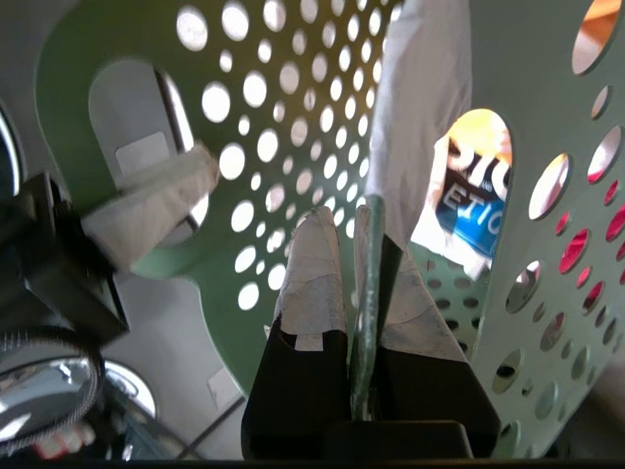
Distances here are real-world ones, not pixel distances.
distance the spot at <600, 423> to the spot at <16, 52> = 95.9 cm
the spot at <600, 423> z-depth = 50.6 cm
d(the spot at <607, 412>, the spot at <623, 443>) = 3.6 cm
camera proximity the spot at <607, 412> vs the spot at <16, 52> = The spot at <607, 412>
